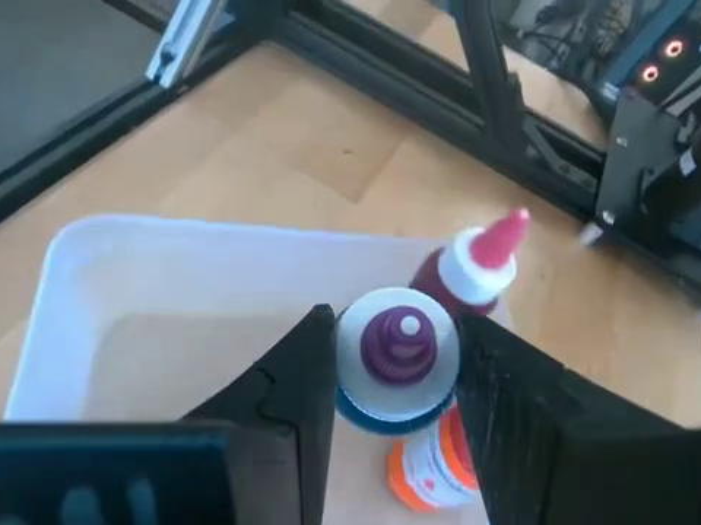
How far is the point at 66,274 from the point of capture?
0.186 meters

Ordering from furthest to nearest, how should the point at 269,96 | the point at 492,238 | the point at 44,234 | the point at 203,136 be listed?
the point at 269,96
the point at 203,136
the point at 44,234
the point at 492,238

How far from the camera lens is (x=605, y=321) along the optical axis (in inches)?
12.60

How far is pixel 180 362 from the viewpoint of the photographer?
0.223 metres

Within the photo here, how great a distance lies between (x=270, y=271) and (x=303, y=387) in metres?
0.165

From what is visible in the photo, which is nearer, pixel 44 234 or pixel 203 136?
pixel 44 234

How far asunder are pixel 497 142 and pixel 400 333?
1.001 ft

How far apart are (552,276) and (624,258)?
0.252 ft

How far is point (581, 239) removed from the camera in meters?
0.360

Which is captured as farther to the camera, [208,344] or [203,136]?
[203,136]

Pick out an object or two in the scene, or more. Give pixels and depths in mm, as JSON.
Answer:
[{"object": "tray", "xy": [100, 312], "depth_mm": 224}]

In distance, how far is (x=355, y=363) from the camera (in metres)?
0.099

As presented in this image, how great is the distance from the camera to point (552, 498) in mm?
63

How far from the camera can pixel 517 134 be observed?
35.4 centimetres

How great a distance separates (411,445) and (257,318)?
101 mm

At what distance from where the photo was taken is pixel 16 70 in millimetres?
1372

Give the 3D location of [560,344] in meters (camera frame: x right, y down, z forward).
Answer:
(0.131, 0.051, 0.298)

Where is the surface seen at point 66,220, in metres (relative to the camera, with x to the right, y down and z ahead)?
(-0.152, -0.022, 0.250)
